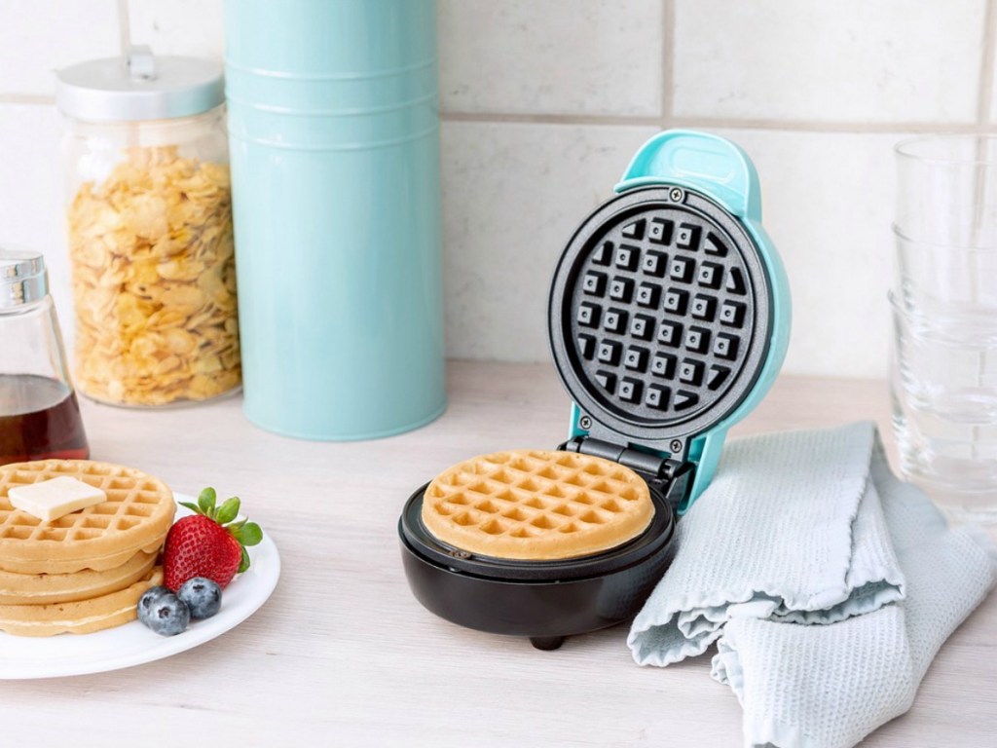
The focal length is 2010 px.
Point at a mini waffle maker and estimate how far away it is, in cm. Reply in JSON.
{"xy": [634, 378], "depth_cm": 92.6}
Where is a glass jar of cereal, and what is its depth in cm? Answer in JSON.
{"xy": [149, 231], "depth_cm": 103.5}
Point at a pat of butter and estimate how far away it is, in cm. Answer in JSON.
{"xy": [55, 498], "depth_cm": 84.9}
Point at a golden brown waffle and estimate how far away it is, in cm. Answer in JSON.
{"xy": [537, 505], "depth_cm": 85.9}
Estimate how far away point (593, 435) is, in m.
0.936
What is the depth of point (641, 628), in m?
0.820
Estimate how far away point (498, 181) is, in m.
1.112
